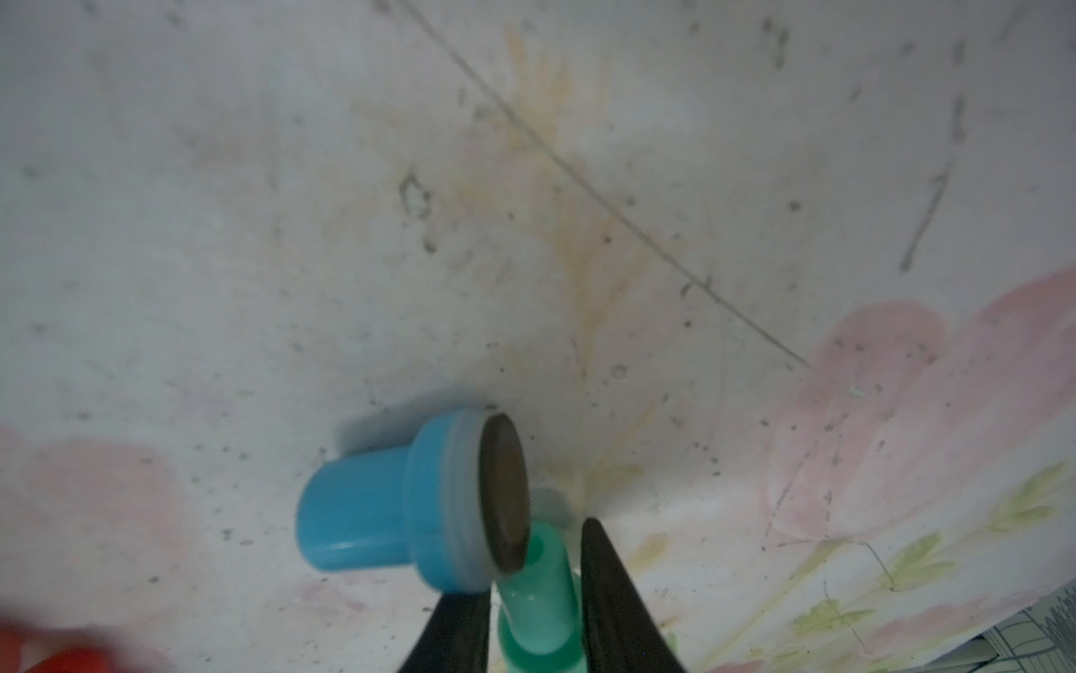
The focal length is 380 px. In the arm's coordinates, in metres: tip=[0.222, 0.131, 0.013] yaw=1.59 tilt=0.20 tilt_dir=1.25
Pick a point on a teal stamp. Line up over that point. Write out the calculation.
Teal stamp: pixel (539, 599)
Spot straight below the gripper: (535, 543)
Offset right in the picture ~ -0.002 m
Offset up in the picture ~ 0.004 m
Picture right, in the arm's axes = (cos(yaw), sin(yaw)) = (cos(1.59), sin(1.59)) = (-0.019, 1.000)
Picture up, in the arm's axes = (-sin(yaw), cos(yaw)) = (-1.000, -0.019)
Move = offset right * picture right + offset up * picture up = -0.002 * (-0.019, 1.000) + 0.004 * (-1.000, -0.019) = (-0.004, -0.002) m
New position = tip + move = (0.222, 0.131) + (-0.004, -0.002) = (0.218, 0.129) m
Length of the move = sqrt((-0.004)**2 + (-0.002)**2) = 0.004 m
Already lined up (within 0.02 m)? 0.004 < 0.02, so yes
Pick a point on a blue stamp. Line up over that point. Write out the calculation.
Blue stamp: pixel (408, 511)
Spot straight below the gripper: (535, 543)
Offset right in the picture ~ -0.023 m
Offset up in the picture ~ 0.043 m
Picture right, in the arm's axes = (cos(yaw), sin(yaw)) = (cos(1.59), sin(1.59)) = (-0.019, 1.000)
Picture up, in the arm's axes = (-sin(yaw), cos(yaw)) = (-1.000, -0.019)
Move = offset right * picture right + offset up * picture up = -0.023 * (-0.019, 1.000) + 0.043 * (-1.000, -0.019) = (-0.043, -0.024) m
New position = tip + move = (0.222, 0.131) + (-0.043, -0.024) = (0.179, 0.107) m
Length of the move = sqrt((-0.043)**2 + (-0.024)**2) = 0.049 m
Already lined up (within 0.02 m)? 0.049 >= 0.02, so no
